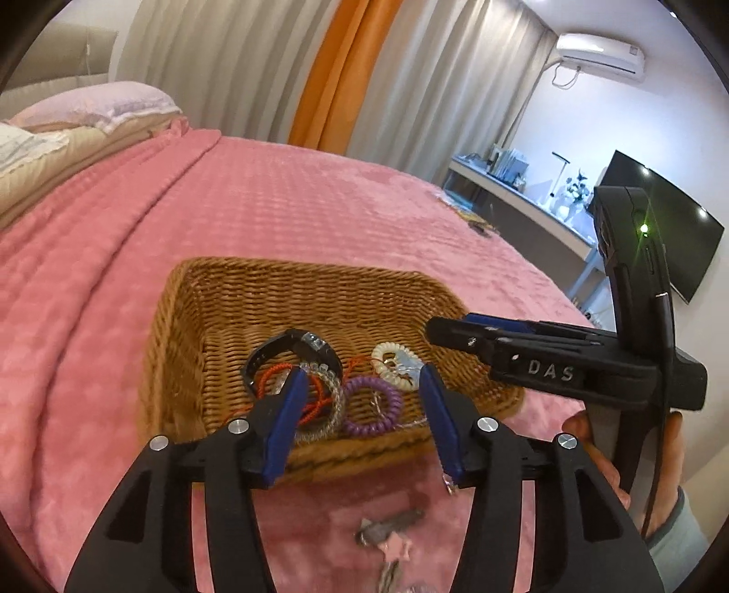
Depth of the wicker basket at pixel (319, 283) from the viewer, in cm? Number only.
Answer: 26.9
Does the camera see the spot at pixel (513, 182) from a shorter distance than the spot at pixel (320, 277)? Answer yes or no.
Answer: no
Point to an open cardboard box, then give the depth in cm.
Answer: no open cardboard box in this image
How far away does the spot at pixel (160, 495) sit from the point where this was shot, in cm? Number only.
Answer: 4.5
